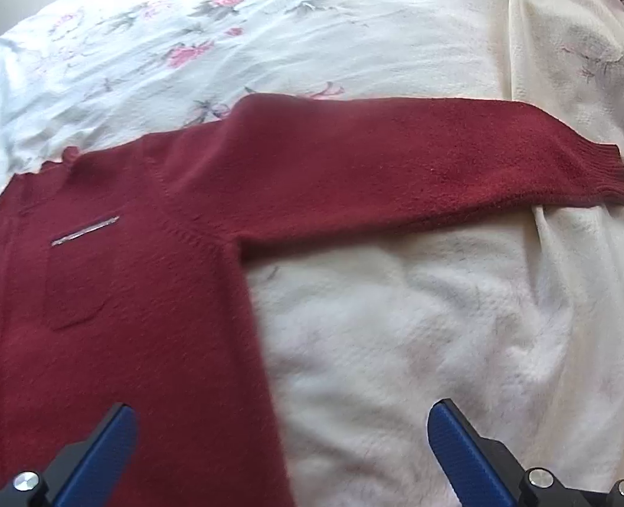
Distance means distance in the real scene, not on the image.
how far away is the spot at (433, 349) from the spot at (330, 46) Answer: Roughly 35.9 cm.
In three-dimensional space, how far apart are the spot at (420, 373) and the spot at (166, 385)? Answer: Roughly 16.5 cm.
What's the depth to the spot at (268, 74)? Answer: Roughly 37.4 cm.
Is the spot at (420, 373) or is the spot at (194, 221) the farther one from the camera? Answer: The spot at (194, 221).
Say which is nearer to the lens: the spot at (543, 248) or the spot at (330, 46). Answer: The spot at (543, 248).
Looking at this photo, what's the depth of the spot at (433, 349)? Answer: Roughly 21.5 cm.
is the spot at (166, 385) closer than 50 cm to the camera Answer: Yes.
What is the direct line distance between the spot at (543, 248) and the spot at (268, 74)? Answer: Roughly 32.5 cm.
